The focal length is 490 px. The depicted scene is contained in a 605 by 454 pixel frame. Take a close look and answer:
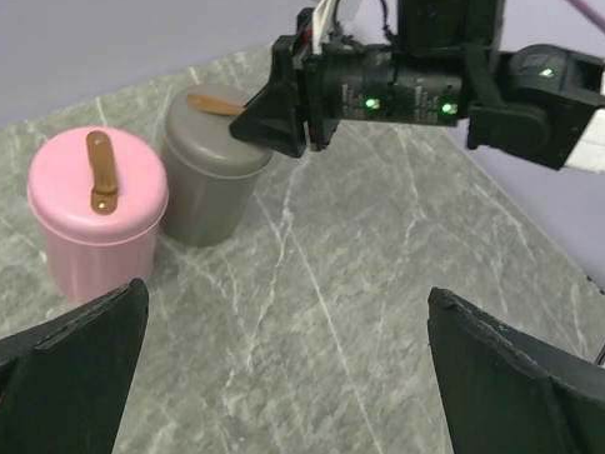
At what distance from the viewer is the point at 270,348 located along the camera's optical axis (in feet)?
1.783

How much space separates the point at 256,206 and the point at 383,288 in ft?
0.641

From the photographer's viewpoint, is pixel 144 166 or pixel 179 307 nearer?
pixel 144 166

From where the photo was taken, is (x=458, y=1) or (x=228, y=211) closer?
(x=458, y=1)

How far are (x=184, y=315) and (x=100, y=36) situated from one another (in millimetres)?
343

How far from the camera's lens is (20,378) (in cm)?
8.4

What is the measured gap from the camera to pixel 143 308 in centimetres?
14.8

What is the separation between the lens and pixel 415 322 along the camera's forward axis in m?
0.627

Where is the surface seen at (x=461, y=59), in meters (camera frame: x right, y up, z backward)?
(0.112, 0.118, -0.345)

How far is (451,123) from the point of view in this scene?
0.371 meters

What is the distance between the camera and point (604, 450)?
60mm

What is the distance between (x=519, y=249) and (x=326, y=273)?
343 mm

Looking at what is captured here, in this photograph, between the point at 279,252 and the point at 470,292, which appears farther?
the point at 470,292

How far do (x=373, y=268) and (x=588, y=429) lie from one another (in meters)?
0.589

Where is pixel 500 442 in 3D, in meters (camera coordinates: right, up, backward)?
(0.038, -0.041, -0.092)

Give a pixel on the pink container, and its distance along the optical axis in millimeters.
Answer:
(96,218), 380 millimeters

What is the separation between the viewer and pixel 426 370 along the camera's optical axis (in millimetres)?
595

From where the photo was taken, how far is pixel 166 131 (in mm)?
462
